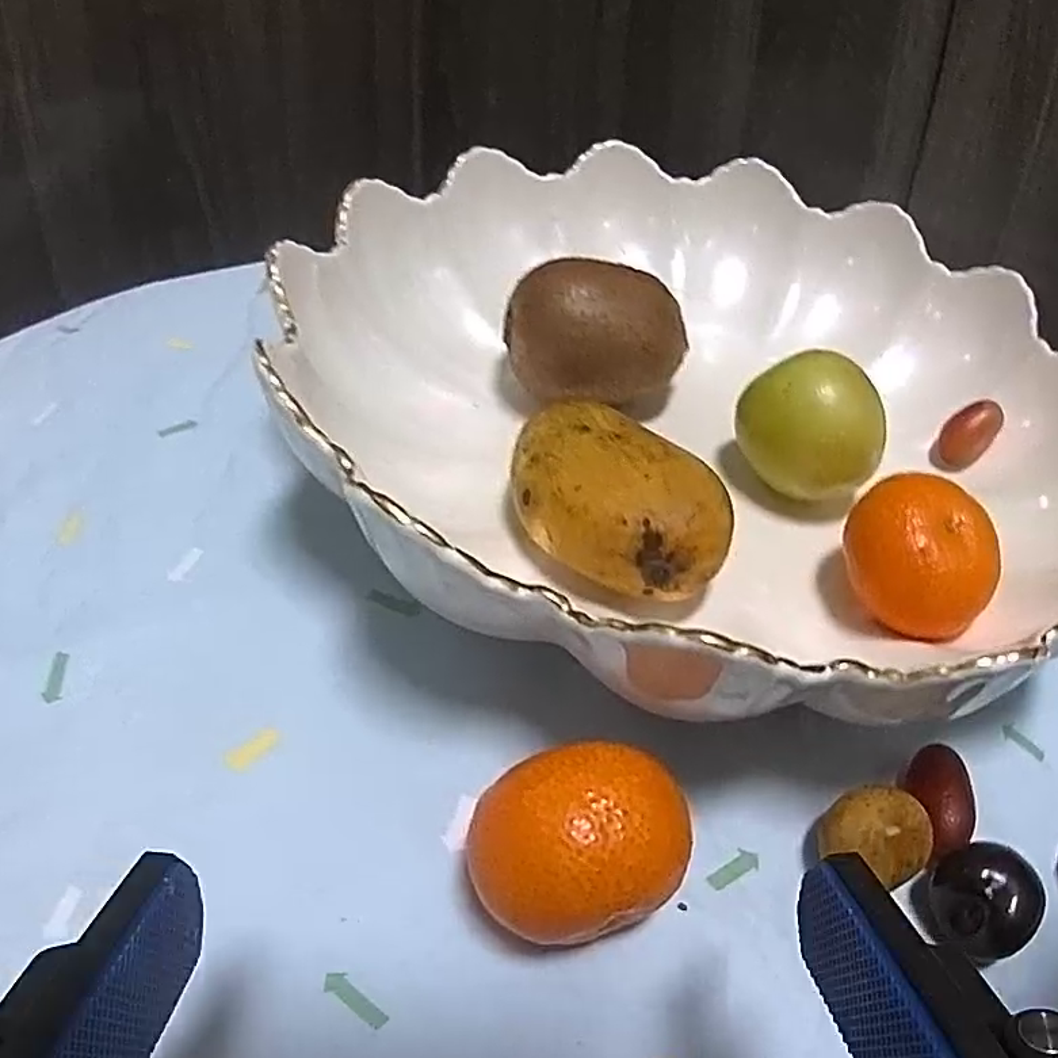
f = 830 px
Looking at the blue cloth @ (69, 627), would the orange @ (580, 836) have to come closer to the camera or go farther from it to end up there?

Farther.

In comparison with the scalloped white bowl @ (392, 396), is the blue cloth @ (69, 627) positioned left or right in the photo?

Left.

Compared to the orange @ (580, 836), is the blue cloth @ (69, 627) more to the left or to the right in this photo?

Left.

If someone slid the blue cloth @ (69, 627) over to the scalloped white bowl @ (392, 396), would it travel up or down in the frame?

Up.

Is the width of the orange @ (580, 836) over 9 centimetres? Answer yes or no.

No.

Does sliding the orange @ (580, 836) across to the scalloped white bowl @ (392, 396) bring it closer to the camera or take it farther from the camera?

Farther.

Direction in the image for moving the orange @ (580, 836) to the blue cloth @ (69, 627)? Answer up or down.

Up.

